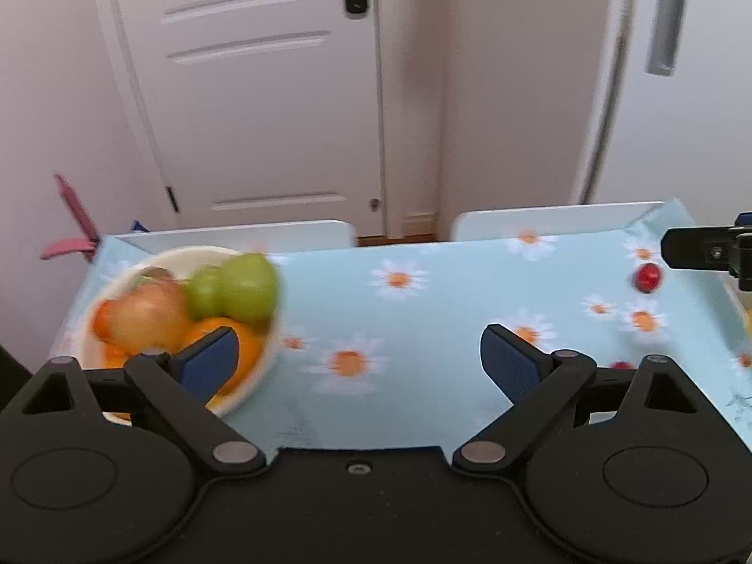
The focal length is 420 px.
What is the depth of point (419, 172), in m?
1.424
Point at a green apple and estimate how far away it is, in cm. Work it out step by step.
Position in the image: (250, 287)
Edge pixels: (249, 253), (251, 323)
Size in pixels = sqrt((251 - 249)^2 + (323 - 253)^2) = 70 px
Actual size ≈ 5.5 cm
Distance = focal length * actual size / size in pixels = 420 * 5.5 / 70 = 33.0 cm
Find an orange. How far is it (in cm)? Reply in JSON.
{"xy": [250, 342], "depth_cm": 30.7}
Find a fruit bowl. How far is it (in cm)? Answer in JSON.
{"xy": [182, 261], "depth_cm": 40.2}
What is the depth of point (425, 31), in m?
1.097
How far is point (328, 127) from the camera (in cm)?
129.7
